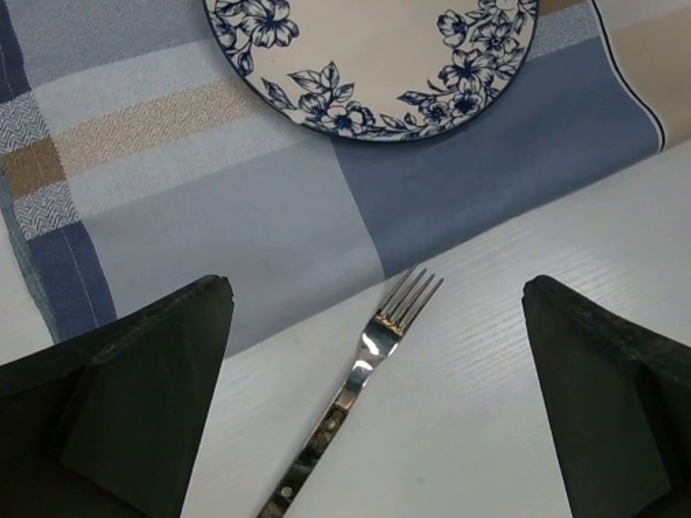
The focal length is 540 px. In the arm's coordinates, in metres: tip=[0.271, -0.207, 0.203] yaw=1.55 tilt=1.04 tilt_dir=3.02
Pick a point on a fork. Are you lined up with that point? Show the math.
Fork: at (368, 362)
Where the gripper would land if it went straight down: (337, 293)
Gap right in the image: about 0.020 m
Gap up in the image: about -0.044 m
Image right, in the arm's axes = (cos(yaw), sin(yaw)) = (cos(1.55), sin(1.55)) = (0.021, 1.000)
Image up, in the arm's axes = (-sin(yaw), cos(yaw)) = (-1.000, 0.021)
Move = gap right * image right + gap up * image up = 0.020 * (0.021, 1.000) + (-0.044) * (-1.000, 0.021) = (0.044, 0.019) m
Goal = tip + move = (0.271, -0.207) + (0.044, 0.019) = (0.315, -0.188) m
Length of the move = sqrt(0.044^2 + 0.019^2) = 0.048 m
Lined up (within 0.02 m)? 0.048 >= 0.02, so no
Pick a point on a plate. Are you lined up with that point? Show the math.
Plate: at (368, 7)
Where the gripper would land if it went straight down: (337, 293)
Gap right in the image: about 0.017 m
Gap up in the image: about 0.184 m
Image right, in the arm's axes = (cos(yaw), sin(yaw)) = (cos(1.55), sin(1.55)) = (0.021, 1.000)
Image up, in the arm's axes = (-sin(yaw), cos(yaw)) = (-1.000, 0.021)
Move = gap right * image right + gap up * image up = 0.017 * (0.021, 1.000) + 0.184 * (-1.000, 0.021) = (-0.184, 0.021) m
Goal = tip + move = (0.271, -0.207) + (-0.184, 0.021) = (0.087, -0.186) m
Length of the move = sqrt((-0.184)^2 + 0.021^2) = 0.185 m
Lined up (within 0.02 m)? 0.185 >= 0.02, so no
